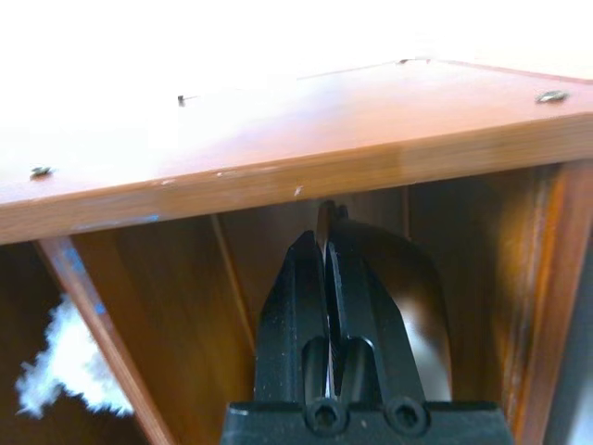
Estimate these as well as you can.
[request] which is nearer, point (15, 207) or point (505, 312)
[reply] point (15, 207)
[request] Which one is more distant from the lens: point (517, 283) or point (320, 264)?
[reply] point (517, 283)
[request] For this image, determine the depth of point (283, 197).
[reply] about 3.9 inches
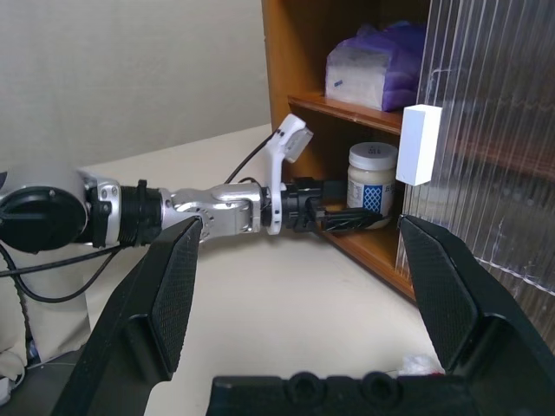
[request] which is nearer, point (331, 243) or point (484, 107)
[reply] point (484, 107)
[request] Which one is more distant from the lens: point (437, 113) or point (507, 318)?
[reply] point (437, 113)
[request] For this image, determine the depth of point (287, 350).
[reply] about 11.7 inches
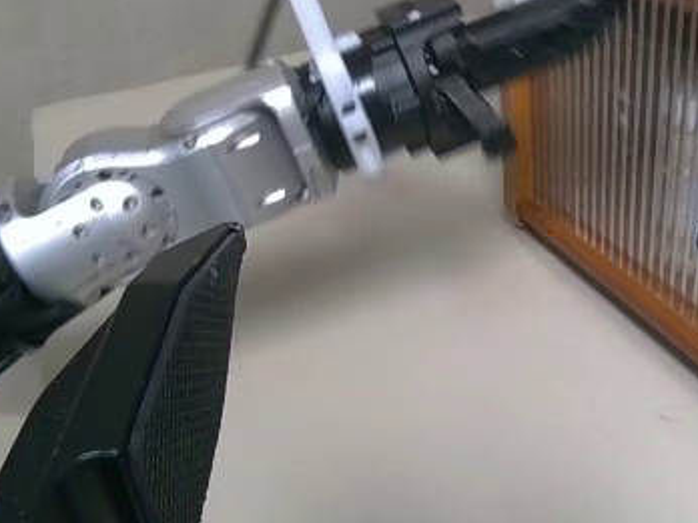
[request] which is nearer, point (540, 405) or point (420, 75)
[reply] point (420, 75)
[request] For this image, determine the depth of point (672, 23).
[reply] about 11.6 inches
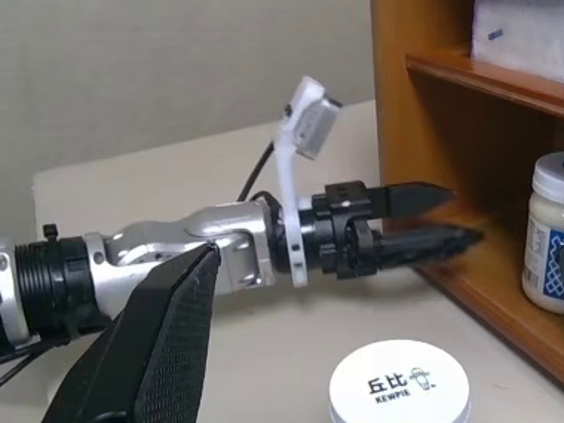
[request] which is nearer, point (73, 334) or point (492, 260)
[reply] point (73, 334)
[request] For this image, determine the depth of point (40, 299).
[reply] about 13.1 inches
